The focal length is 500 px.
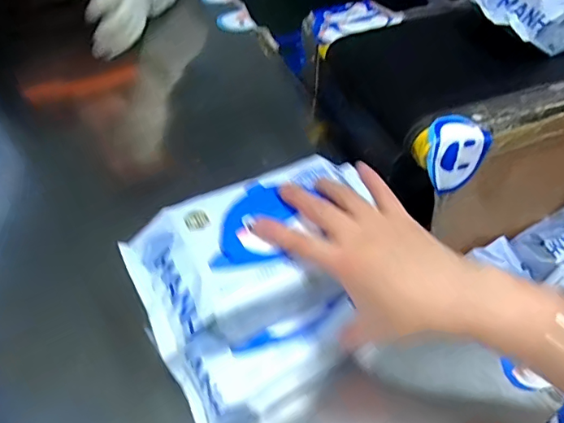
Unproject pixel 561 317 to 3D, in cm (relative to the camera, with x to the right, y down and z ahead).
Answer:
(17.7, 6.7, 32.0)

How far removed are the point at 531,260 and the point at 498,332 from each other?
1.346 feet

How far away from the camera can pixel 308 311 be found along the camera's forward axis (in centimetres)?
41.3

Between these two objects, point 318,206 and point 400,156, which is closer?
point 318,206

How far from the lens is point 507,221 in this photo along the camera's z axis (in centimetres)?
75.7

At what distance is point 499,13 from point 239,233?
487 millimetres

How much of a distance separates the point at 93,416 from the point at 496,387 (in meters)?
0.678

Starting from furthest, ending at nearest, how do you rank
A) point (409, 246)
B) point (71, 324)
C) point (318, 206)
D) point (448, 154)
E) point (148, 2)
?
point (71, 324) → point (148, 2) → point (448, 154) → point (318, 206) → point (409, 246)

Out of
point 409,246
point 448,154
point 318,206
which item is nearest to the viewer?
point 409,246

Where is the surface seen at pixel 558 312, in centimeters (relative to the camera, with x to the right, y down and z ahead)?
(17.7, 6.5, 32.2)

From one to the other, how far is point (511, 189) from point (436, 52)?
21.5 centimetres

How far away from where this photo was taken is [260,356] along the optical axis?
0.417 metres

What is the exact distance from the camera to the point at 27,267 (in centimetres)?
87.8

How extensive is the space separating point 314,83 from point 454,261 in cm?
48.7

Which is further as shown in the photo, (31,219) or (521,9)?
(31,219)

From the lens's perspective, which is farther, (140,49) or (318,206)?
(140,49)

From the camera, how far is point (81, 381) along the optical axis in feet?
2.864

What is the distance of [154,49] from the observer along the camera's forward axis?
0.903m

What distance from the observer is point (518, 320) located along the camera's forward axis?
32.3 cm

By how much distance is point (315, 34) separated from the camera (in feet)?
2.334

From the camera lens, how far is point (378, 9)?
28.81 inches

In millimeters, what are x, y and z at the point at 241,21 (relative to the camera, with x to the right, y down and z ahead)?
(-74, -350, 930)

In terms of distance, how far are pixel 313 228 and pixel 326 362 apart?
12.3cm
